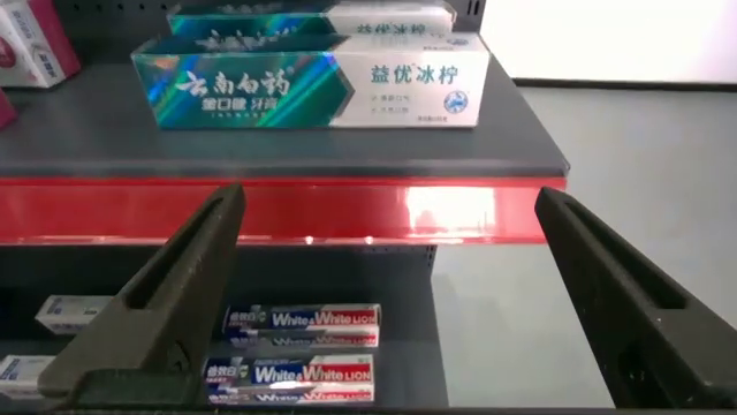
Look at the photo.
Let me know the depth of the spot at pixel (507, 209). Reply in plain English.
From the lens, the spot at pixel (507, 209) is about 21.9 centimetres away.
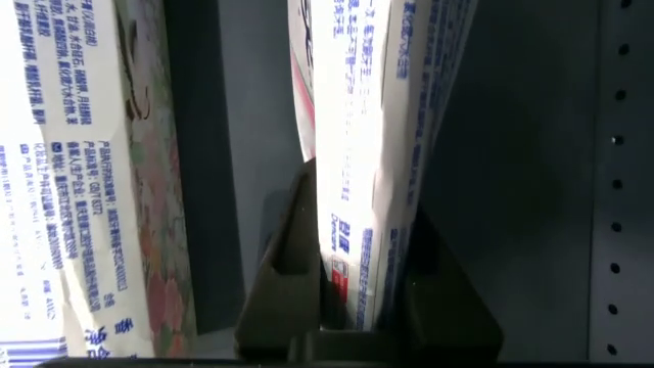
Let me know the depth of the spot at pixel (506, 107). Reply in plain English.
From the lens, the spot at pixel (506, 107) is about 19.0 centimetres away.
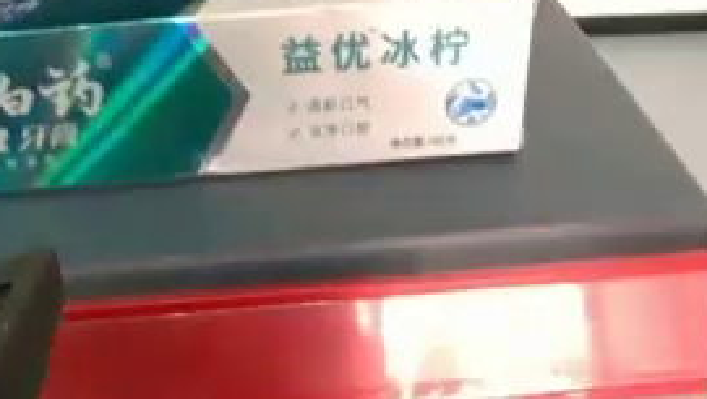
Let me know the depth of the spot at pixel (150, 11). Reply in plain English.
From the lens, the spot at pixel (150, 11) is about 24.2 centimetres away.
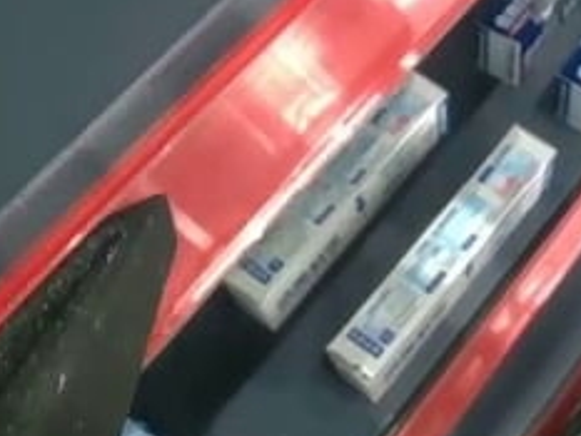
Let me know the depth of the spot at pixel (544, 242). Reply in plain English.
From the lens, the spot at pixel (544, 242) is about 63.2 centimetres away.
